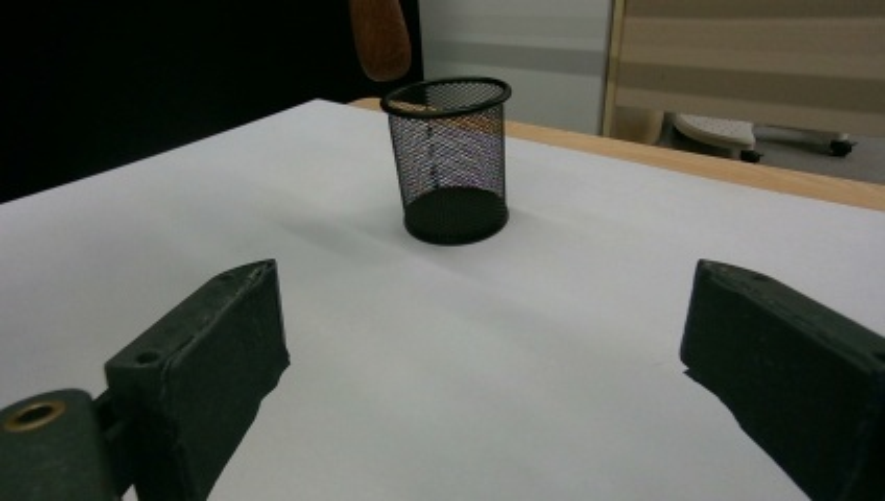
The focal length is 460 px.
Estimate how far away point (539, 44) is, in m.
1.481
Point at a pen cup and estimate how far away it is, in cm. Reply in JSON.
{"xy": [466, 174], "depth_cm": 30.5}
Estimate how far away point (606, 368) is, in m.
0.226
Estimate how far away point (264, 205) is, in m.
0.413
